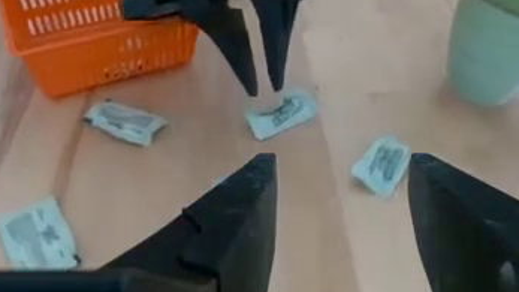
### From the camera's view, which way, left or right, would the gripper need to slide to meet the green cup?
right

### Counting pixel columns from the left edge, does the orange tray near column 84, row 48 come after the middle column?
no

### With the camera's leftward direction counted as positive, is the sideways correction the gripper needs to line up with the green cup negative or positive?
negative

